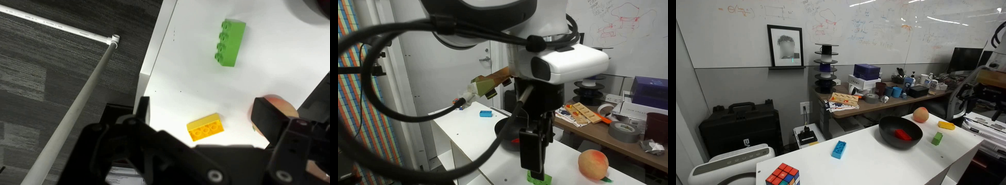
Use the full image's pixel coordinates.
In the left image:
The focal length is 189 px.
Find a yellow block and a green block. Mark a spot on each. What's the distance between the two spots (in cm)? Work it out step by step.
Yellow block: at (205, 127), depth ~ 35.7 cm
Green block: at (232, 43), depth ~ 26.6 cm
Gap across the image ~ 13.6 cm
Depth gap = 35.7 - 26.6 = 9.1 cm
Distance = sqrt(gap across the image**2 + depth gap**2) = sqrt(13.6**2 + 9.1**2) = 16.4 cm
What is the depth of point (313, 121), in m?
1.011
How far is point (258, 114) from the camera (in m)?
0.152
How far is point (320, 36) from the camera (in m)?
0.301
